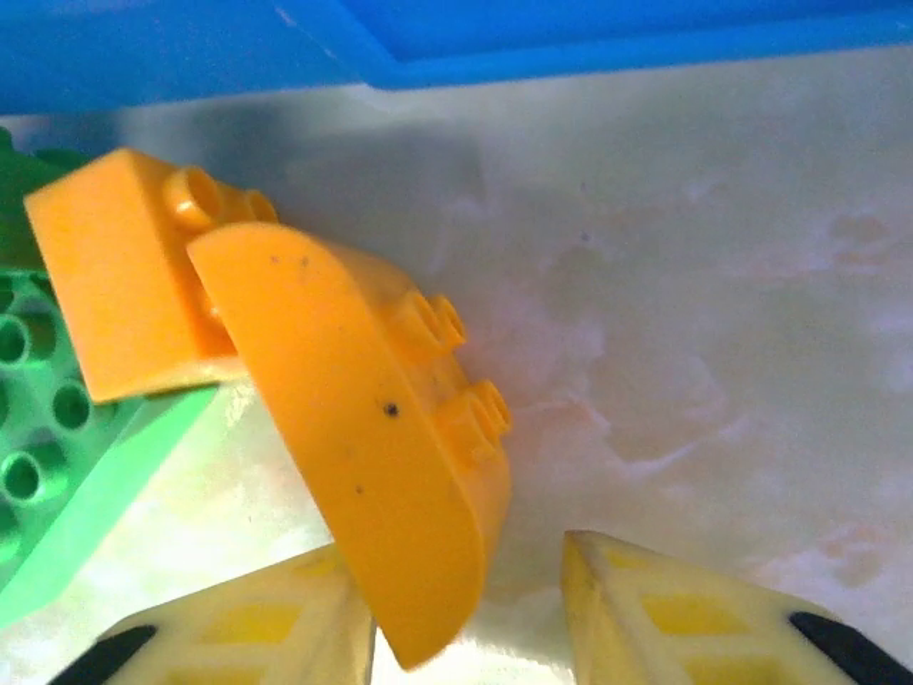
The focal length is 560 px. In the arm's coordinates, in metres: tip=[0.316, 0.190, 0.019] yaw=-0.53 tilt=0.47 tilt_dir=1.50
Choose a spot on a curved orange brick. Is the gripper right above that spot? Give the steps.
Curved orange brick: at (370, 457)
Going straight down, the gripper lands at: (470, 561)
Gap right in the image ≈ -0.007 m
Gap up in the image ≈ 0.022 m
Image right, in the arm's axes = (cos(yaw), sin(yaw)) = (cos(-0.53), sin(-0.53)) = (0.863, -0.506)
Image up, in the arm's axes = (-sin(yaw), cos(yaw)) = (0.506, 0.863)
Move = gap right · image right + gap up · image up = -0.007 · (0.863, -0.506) + 0.022 · (0.506, 0.863) = (0.005, 0.023) m
New position = tip + move = (0.316, 0.190) + (0.005, 0.023) = (0.321, 0.213) m
Length of the move = √(0.005² + 0.023²) = 0.024 m
Lined up (within 0.02 m)? 0.024 ≥ 0.02, so no
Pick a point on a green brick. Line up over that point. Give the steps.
Green brick: at (57, 457)
Going straight down, the gripper lands at: (470, 561)
Gap right in the image ≈ -0.068 m
Gap up in the image ≈ 0.019 m
Image right, in the arm's axes = (cos(yaw), sin(yaw)) = (cos(-0.53), sin(-0.53)) = (0.863, -0.506)
Image up, in the arm's axes = (-sin(yaw), cos(yaw)) = (0.506, 0.863)
Move = gap right · image right + gap up · image up = -0.068 · (0.863, -0.506) + 0.019 · (0.506, 0.863) = (-0.049, 0.051) m
New position = tip + move = (0.316, 0.190) + (-0.049, 0.051) = (0.267, 0.241) m
Length of the move = √((-0.049)² + 0.051²) = 0.071 m
Lined up already (within 0.02 m)? 0.071 ≥ 0.02, so no
